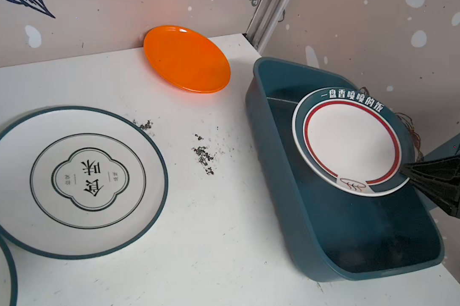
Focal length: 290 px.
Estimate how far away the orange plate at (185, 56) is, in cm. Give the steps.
Actual size: about 15.1 cm
Edge pixels: (146, 36), (228, 82)
Size in pixels = sqrt((228 - 146)^2 + (82 - 36)^2) = 94 px
Distance from the camera = focal length * actual size / size in pixels = 290 * 15.1 / 94 = 46.6 cm
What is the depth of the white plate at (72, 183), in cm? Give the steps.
Actual size: about 17.2 cm
Edge pixels: (73, 106), (73, 258)
Size in pixels = 258 - 106 = 152 px
Distance from the camera = focal length * actual size / size in pixels = 290 * 17.2 / 152 = 32.8 cm
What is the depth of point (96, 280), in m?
0.282
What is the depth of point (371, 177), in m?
0.394
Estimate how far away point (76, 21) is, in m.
0.398
